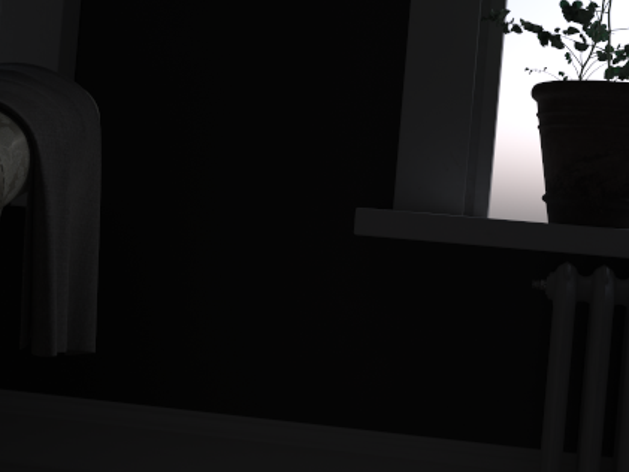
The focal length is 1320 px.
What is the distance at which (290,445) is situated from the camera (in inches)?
140

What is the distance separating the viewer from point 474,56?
3.36 meters

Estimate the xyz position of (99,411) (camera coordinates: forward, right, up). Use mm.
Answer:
(3650, -593, -484)

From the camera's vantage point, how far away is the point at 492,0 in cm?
339

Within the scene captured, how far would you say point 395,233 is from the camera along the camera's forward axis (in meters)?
3.23

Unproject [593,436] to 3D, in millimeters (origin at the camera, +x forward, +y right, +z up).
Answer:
(3063, 644, -463)

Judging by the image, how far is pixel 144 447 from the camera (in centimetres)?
362

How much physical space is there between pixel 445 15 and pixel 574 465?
1.20 m

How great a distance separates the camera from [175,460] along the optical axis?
11.8 ft

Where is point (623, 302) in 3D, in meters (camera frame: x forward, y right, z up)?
(3.15, 0.73, -0.16)

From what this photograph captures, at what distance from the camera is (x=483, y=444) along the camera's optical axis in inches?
137

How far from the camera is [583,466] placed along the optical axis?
308cm

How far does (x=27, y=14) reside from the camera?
140 inches
